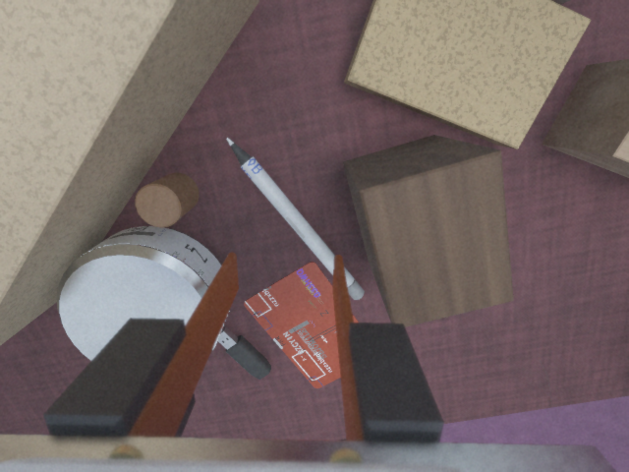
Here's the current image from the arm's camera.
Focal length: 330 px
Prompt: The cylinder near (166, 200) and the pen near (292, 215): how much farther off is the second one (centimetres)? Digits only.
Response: 2.5

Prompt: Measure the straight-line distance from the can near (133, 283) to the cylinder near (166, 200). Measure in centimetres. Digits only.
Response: 4.6

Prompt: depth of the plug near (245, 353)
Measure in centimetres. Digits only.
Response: 21.3

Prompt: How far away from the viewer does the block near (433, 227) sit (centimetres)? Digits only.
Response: 12.2

